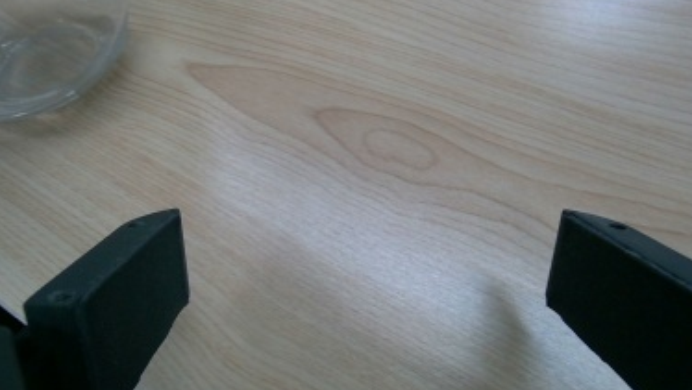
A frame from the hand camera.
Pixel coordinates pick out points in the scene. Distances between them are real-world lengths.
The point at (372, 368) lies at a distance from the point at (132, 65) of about 14.5 cm.
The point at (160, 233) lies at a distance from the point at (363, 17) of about 13.1 cm.
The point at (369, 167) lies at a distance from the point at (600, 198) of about 7.3 cm.
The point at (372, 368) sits 10.5 cm from the camera.
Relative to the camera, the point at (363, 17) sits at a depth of 16.8 cm.
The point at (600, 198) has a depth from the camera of 12.8 cm.
